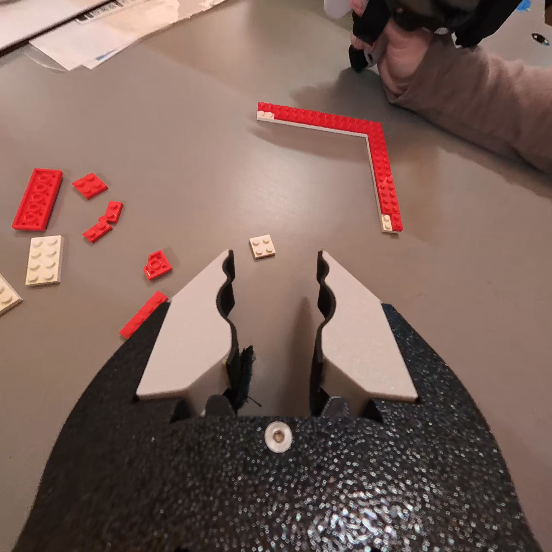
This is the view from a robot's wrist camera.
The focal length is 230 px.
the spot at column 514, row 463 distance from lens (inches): 6
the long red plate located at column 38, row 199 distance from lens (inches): 6
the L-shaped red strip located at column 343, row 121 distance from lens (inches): 9
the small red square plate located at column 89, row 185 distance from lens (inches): 7
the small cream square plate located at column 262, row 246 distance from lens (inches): 7
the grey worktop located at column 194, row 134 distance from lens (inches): 8
